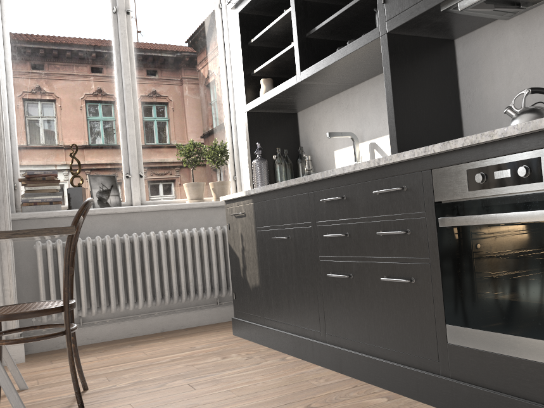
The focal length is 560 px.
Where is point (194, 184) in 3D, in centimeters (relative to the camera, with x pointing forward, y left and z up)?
(442, 61, 16)

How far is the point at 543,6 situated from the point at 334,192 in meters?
1.15

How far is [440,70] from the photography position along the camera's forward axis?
8.61 ft

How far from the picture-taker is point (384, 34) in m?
2.52

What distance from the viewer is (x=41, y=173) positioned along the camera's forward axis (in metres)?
3.95

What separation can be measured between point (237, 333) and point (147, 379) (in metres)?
1.00

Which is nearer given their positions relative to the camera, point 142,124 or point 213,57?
point 142,124

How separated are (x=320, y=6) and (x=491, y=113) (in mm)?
1311

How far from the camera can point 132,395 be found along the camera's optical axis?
257 centimetres

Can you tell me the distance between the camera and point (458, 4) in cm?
214

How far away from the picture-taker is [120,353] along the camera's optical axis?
3570mm

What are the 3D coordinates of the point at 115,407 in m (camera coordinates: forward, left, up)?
(2.41, 0.67, -0.87)

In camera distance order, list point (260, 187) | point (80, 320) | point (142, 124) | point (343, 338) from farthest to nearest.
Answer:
point (142, 124), point (80, 320), point (260, 187), point (343, 338)

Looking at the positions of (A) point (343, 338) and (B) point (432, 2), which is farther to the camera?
(A) point (343, 338)

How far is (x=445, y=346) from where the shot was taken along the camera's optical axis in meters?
1.99

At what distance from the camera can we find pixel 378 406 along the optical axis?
6.90ft

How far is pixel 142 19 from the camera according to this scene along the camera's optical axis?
181 inches

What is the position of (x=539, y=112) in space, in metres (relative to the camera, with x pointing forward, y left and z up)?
(1.98, -0.96, 0.33)

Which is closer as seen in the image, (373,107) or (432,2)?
(432,2)

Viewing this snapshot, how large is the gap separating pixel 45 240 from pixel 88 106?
109cm

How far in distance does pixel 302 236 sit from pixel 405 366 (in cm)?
93

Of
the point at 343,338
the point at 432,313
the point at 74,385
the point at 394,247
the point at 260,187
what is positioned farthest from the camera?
the point at 260,187

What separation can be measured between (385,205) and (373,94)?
123 cm
